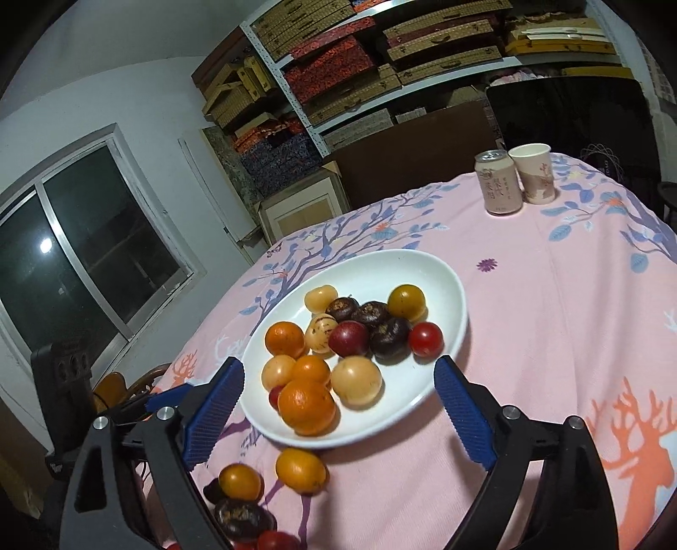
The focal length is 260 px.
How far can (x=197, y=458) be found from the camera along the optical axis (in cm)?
6.3

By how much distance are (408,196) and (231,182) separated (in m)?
1.423

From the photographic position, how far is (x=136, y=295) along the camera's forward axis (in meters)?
1.096

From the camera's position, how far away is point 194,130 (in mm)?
1288

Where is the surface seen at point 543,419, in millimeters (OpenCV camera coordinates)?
(134, 86, 116)

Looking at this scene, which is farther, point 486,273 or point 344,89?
point 344,89

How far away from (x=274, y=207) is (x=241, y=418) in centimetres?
149.3

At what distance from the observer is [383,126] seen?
1138mm

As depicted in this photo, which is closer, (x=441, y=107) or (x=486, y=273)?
(x=486, y=273)

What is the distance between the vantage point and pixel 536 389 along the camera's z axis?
0.451ft

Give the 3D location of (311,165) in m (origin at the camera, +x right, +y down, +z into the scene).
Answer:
(-0.177, -0.746, 1.446)

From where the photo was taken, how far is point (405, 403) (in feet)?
0.581

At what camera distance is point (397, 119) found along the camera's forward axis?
1097 millimetres

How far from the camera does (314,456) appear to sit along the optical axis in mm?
167

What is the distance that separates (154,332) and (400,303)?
1364 millimetres

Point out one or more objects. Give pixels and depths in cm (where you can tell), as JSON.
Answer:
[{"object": "dark red plum", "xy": [348, 338], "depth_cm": 22.9}, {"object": "white oval plate", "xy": [440, 279], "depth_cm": 25.3}, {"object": "drink can", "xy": [498, 181], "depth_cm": 30.2}, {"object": "chair", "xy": [108, 390]}, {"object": "paper cup", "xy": [534, 173], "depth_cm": 27.4}]

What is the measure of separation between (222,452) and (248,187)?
69.41 inches

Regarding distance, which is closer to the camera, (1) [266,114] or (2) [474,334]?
(2) [474,334]
